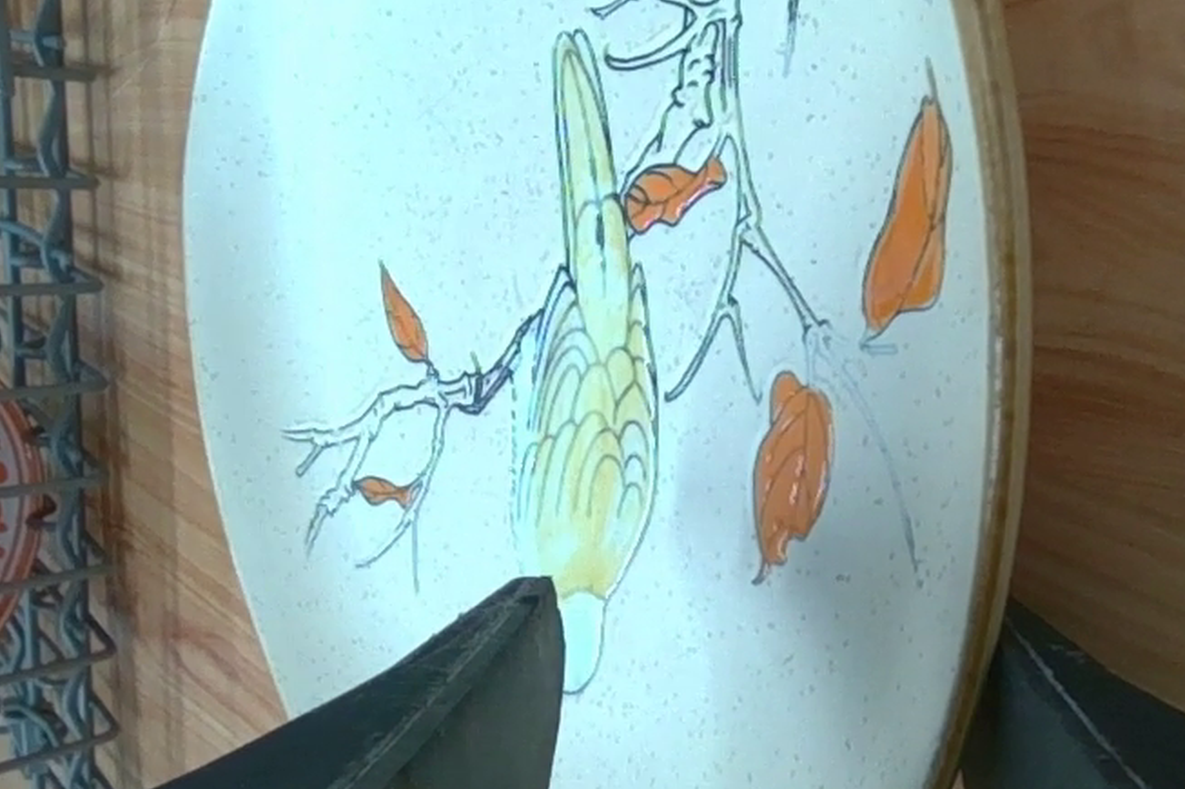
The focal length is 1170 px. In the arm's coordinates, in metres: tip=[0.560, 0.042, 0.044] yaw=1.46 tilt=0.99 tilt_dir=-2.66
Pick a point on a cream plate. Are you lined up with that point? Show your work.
Cream plate: at (607, 164)
Where the gripper would land if it went straight down: (803, 592)
Error right in the image: about -0.038 m
Error up in the image: about 0.060 m
Image right, in the arm's axes = (cos(yaw), sin(yaw)) = (cos(1.46), sin(1.46)) = (0.111, 0.994)
Image up, in the arm's axes = (-sin(yaw), cos(yaw)) = (-0.994, 0.111)
Move = error right * image right + error up * image up = -0.038 * (0.111, 0.994) + 0.060 * (-0.994, 0.111) = (-0.064, -0.031) m
New position = tip + move = (0.560, 0.042) + (-0.064, -0.031) = (0.496, 0.011) m
Length of the move = sqrt((-0.064)^2 + (-0.031)^2) = 0.071 m
Lined up (within 0.02 m)? 0.071 >= 0.02, so no
